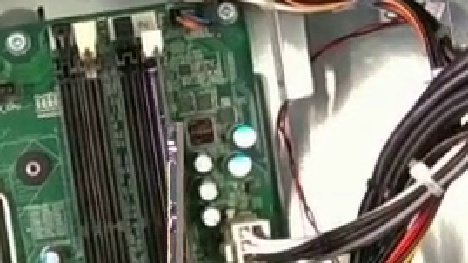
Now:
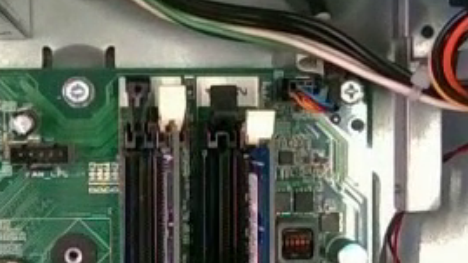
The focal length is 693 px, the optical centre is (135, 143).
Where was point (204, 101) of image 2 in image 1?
[113, 34]
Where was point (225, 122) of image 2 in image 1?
[127, 45]
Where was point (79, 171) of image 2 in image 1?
[27, 103]
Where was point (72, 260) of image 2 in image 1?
[32, 172]
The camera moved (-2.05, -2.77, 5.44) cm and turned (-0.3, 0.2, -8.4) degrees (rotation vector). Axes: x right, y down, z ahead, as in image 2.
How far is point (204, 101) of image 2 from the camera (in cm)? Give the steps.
Match in image 1: (113, 34)
Lens distortion: small
Corrected for the turn = (113, 34) rotated by (0.3, -0.2, 8.4) degrees = (127, 28)
Disparity in x = 127 - 204 = -77 px
Pixels from centre = 127 - 135 = -8 px
Depth = (focal length × move right - pixels from centre × move ahead) / disparity = (693 × (-2.05) - (-8) × 5.44) / (-77) = (-1420.65 - (-43.52)) / (-77) = -1377.13 / (-77) = 17.9 cm
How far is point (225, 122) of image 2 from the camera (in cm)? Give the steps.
Match in image 1: (127, 45)
Lens distortion: small
Corrected for the turn = (127, 45) rotated by (0.3, -0.2, 8.4) degrees = (139, 41)
Disparity in x = 139 - 225 = -86 px
Pixels from centre = 139 - 135 = 4 px
Depth = (focal length × move right - pixels from centre × move ahead) / disparity = (693 × (-2.05) - 4 × 5.44) / (-86) = (-1420.65 - 21.76) / (-86) = -1442.41 / (-86) = 16.8 cm
